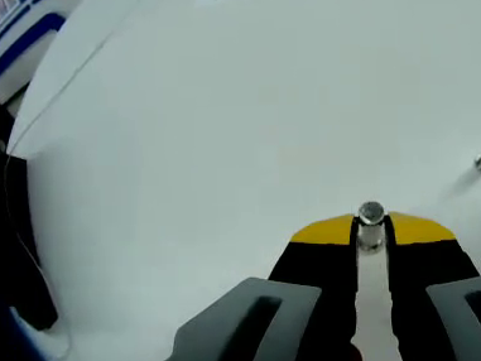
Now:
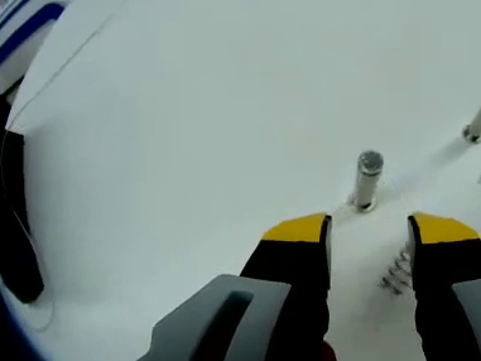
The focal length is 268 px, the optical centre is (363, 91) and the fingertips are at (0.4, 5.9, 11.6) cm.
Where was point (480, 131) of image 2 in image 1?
out of view
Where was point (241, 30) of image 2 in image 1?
[243, 55]
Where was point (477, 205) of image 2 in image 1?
out of view
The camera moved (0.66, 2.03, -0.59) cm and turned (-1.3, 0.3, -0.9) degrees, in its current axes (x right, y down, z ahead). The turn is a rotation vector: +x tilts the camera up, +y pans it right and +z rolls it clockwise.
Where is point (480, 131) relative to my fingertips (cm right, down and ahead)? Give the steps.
Same point in image 1: out of view, so can't triangulate
Estimated depth ~ 18.5 cm
Right of the camera ~ 8.7 cm
Down from the camera ~ 3.1 cm
From the fingertips = (right, down, depth) - fingertips = (8.7, 3.1, 18.5) - (0.4, 5.9, 11.6) = (8.3, -2.8, 6.9) cm
Would the fingertips close on that exact spot? no
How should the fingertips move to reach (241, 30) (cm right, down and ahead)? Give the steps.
Same point in image 1: (243, 55)
Lens distortion: too large to triangulate
Estimated depth ~ 26.5 cm
Right of the camera ~ -13.3 cm
Down from the camera ~ -6.5 cm
From the fingertips = (right, down, depth) - fingertips = (-13.3, -6.5, 26.5) - (0.4, 5.9, 11.6) = (-13.7, -12.4, 14.9) cm
Would the fingertips close on that exact spot? no
